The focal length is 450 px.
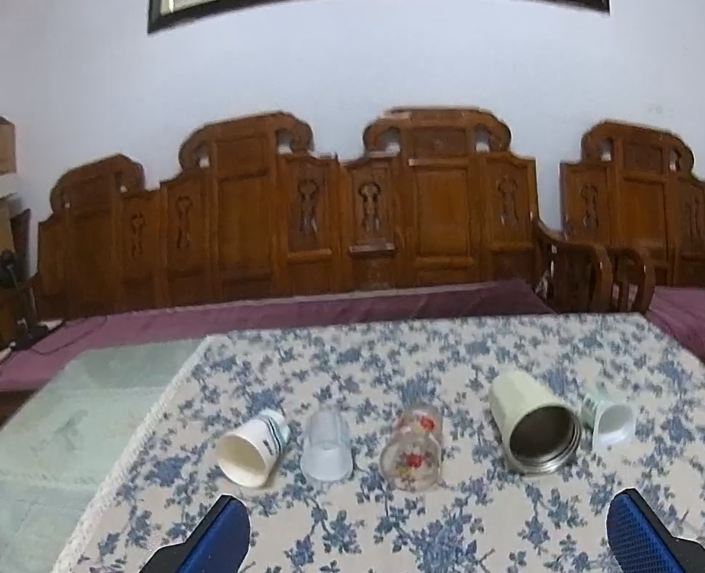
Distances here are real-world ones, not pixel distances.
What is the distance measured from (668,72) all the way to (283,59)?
5.008 ft

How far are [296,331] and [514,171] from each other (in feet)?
3.41

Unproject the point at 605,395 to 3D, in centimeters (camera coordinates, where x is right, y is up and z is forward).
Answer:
(32.3, -13.3, 49.5)

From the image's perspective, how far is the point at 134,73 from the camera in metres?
1.58

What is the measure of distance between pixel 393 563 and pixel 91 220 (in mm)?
1851

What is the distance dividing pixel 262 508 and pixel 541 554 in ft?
0.98

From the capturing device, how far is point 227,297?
5.351 ft

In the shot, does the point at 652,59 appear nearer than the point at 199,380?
No

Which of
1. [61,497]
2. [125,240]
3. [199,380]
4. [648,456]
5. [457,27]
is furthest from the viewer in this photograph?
[125,240]

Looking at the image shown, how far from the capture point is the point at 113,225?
5.473 feet

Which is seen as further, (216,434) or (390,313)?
(390,313)

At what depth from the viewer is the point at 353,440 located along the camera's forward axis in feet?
1.79

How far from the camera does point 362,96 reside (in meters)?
1.55

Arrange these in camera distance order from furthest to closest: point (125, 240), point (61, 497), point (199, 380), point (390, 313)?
point (125, 240) > point (390, 313) > point (199, 380) > point (61, 497)

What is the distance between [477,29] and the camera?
56.94 inches

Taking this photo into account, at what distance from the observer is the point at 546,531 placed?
0.36 metres

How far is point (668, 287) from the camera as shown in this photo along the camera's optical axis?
1.41m

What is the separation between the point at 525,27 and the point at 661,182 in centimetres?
80.7

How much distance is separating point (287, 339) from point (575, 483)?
62.0 cm

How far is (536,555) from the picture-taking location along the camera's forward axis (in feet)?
1.09

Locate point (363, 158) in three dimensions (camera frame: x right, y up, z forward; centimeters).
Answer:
(2.6, 46.0, 156.7)

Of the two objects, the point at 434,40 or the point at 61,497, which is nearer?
the point at 61,497

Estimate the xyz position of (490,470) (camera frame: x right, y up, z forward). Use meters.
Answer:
(0.155, -0.209, 0.462)
